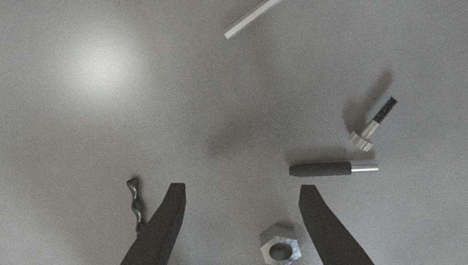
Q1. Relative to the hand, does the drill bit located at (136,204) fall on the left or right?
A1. left

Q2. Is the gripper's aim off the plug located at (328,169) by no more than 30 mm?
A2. no

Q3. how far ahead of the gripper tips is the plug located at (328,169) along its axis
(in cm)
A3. 2.9 cm

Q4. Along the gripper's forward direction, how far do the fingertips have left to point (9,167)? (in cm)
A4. 4.1 cm

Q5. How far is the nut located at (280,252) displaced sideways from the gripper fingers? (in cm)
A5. right 2.9 cm

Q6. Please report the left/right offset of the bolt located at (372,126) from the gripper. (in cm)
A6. right 7.7 cm

